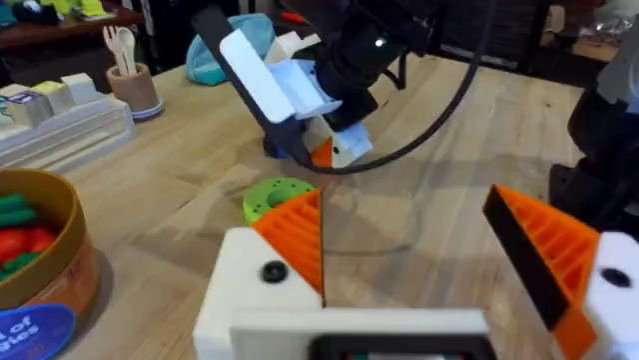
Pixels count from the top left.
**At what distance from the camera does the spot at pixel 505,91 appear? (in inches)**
The spot at pixel 505,91 has a depth from the camera of 29.7 in.

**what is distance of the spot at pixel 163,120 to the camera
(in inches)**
The camera depth at the spot at pixel 163,120 is 22.3 in.

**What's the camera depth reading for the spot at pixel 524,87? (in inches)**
The range from the camera to the spot at pixel 524,87 is 30.5 in.

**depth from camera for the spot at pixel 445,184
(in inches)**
The camera depth at the spot at pixel 445,184 is 19.0 in.

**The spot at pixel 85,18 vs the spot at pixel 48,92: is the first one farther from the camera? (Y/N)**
Y.

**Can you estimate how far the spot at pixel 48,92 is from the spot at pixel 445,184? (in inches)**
The real-world distance between the spot at pixel 445,184 and the spot at pixel 48,92 is approximately 20.2 in.

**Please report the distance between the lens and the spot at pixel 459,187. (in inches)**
Measured from the camera, the spot at pixel 459,187 is 18.9 in away.

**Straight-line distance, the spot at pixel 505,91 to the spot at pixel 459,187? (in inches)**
The straight-line distance between the spot at pixel 505,91 and the spot at pixel 459,187 is 15.5 in.

